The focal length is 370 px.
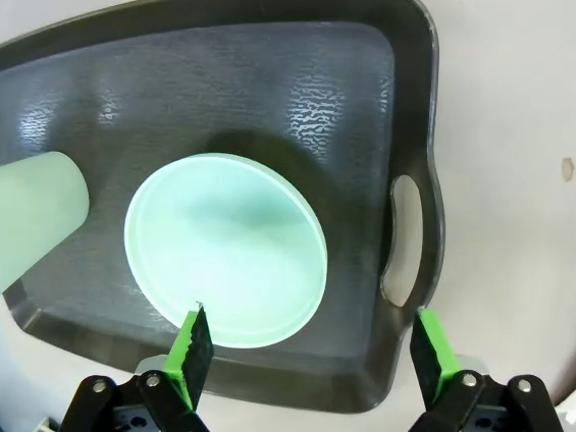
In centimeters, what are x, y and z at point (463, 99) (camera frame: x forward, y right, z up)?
(18.5, 9.8, 6.6)

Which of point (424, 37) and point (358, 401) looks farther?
point (358, 401)

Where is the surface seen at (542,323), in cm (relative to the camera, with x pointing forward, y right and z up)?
(22.6, 19.3, -8.3)

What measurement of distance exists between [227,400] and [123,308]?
13.2 cm

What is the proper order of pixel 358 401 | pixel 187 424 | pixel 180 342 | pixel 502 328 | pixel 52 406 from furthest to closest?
pixel 52 406
pixel 358 401
pixel 502 328
pixel 180 342
pixel 187 424

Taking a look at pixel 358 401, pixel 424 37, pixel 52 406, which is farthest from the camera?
pixel 52 406

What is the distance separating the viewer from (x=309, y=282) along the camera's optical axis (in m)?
0.192

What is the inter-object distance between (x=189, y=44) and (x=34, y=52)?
13.8cm

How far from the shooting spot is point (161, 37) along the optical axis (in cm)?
20.4

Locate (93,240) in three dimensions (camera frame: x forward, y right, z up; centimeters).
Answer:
(27.5, -16.0, -2.1)

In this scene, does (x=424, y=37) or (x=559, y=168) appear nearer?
(x=424, y=37)

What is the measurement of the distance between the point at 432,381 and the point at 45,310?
386 mm

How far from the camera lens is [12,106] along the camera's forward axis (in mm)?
247

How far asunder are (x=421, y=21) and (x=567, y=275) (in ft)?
0.656

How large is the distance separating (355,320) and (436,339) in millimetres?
143

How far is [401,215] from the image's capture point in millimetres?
217

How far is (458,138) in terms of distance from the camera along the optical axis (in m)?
0.194

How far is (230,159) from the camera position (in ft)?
0.550

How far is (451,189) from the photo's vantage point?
20.7cm

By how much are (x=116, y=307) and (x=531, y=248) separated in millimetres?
332

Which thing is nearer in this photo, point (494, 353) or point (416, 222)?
point (416, 222)

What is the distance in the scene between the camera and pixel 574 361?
0.762 feet

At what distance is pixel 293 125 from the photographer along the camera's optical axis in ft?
0.685
